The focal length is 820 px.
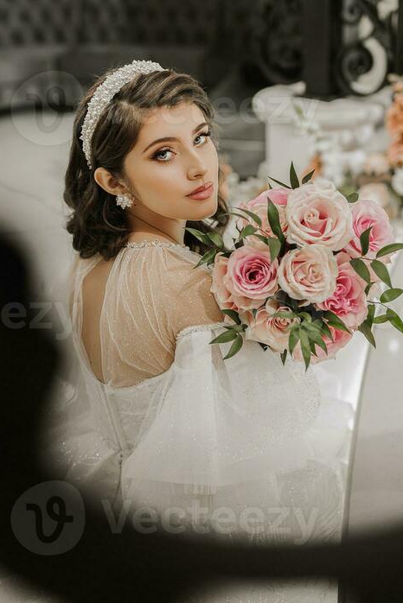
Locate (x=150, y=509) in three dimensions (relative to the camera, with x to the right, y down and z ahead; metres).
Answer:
(-0.09, 0.38, 1.47)

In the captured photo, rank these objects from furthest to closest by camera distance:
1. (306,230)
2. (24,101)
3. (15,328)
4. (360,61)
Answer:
(24,101), (360,61), (15,328), (306,230)

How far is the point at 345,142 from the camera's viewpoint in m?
3.17

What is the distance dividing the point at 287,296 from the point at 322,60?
7.10 ft

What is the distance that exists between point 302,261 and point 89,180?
0.41 meters

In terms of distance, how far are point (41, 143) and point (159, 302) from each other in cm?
417

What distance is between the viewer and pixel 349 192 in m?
1.40

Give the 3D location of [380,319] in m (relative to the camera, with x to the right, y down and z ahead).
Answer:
(0.29, 0.03, 1.32)

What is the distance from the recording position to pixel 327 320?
1.29 metres

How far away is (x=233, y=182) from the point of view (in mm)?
3359

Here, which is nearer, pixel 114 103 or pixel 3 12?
pixel 114 103

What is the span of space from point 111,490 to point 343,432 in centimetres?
51

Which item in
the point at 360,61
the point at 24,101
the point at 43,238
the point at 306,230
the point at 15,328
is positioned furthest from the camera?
the point at 24,101

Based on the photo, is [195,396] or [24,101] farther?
[24,101]

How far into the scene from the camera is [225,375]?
1398 millimetres

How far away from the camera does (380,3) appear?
351cm

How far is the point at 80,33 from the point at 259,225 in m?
6.25

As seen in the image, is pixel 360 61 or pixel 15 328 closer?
pixel 15 328

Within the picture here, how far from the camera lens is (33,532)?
1359 millimetres

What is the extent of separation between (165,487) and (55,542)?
0.72 feet

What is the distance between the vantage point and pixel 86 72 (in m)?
6.53

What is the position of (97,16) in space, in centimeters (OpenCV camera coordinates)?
(-88, -240, 695)

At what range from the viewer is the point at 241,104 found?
5.93 meters
